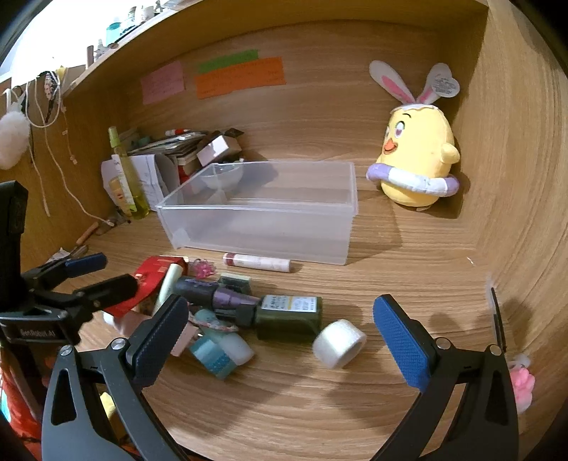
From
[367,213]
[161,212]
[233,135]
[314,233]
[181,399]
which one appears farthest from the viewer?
[233,135]

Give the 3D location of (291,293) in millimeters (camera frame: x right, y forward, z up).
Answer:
(12, 226, -61)

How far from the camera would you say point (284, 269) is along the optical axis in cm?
24.5

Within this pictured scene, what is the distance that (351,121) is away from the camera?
38.1 centimetres

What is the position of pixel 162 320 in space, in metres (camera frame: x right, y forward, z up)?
(-0.051, 0.081, -0.037)

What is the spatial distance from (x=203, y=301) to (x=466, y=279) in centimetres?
30.2

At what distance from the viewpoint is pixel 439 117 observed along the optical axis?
0.738 feet

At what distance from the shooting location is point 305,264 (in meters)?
0.26

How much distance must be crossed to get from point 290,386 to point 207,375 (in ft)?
0.24

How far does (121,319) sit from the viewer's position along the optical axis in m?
0.18

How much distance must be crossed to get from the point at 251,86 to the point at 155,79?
276mm

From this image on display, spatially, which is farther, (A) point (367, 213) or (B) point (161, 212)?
(A) point (367, 213)

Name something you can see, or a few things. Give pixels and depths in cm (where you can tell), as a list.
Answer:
- pink-capped stick (257,262): 25.3 cm
- dark purple bottle (217,294): 19.9 cm
- white tape roll (339,342): 13.8 cm
- clear plastic bin (263,209)
- red packet (156,273): 22.1 cm
- dark green bottle (289,314): 16.0 cm

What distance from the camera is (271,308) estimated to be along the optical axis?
0.17 metres

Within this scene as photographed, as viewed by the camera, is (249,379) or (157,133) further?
(157,133)

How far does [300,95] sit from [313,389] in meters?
0.47

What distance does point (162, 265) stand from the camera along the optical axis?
0.771 ft

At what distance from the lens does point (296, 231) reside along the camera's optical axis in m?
0.23
